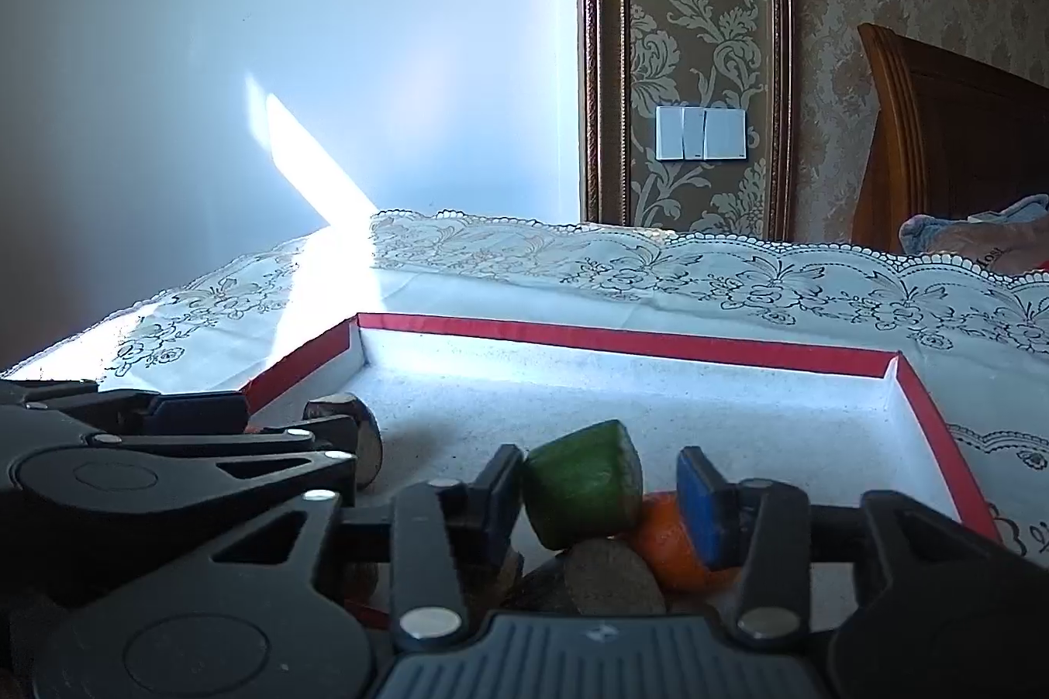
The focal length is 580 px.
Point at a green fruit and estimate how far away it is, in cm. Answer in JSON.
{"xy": [583, 493], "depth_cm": 12.9}
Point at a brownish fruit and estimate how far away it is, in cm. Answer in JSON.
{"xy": [610, 582], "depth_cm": 13.3}
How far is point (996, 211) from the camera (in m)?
1.188
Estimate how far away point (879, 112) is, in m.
1.045
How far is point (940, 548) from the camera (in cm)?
6.9
